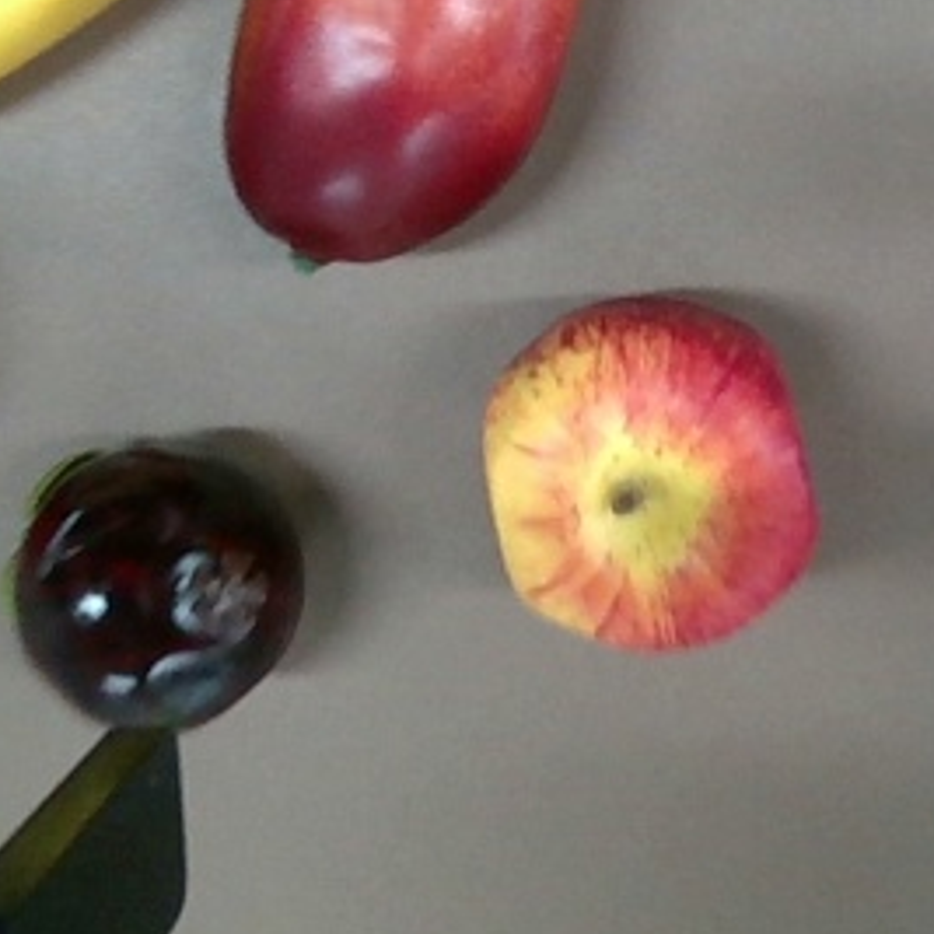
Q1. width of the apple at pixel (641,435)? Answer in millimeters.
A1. 61 millimeters or so.

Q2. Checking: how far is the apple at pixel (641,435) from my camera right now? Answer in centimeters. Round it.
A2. Approximately 26 centimeters.

